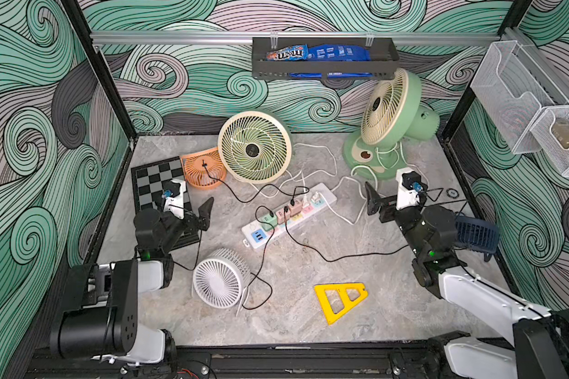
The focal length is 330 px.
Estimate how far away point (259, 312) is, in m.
0.835
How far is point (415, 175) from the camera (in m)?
0.700
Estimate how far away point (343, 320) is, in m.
0.821
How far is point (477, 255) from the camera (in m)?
0.931
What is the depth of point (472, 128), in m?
1.131
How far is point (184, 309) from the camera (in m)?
0.840
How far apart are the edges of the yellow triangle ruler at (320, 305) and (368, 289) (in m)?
0.131
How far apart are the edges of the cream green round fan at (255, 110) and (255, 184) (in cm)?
23.0
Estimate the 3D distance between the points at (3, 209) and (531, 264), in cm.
126.4
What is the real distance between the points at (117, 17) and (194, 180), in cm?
51.5
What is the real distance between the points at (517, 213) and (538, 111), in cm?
34.3
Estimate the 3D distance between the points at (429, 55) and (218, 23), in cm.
64.7
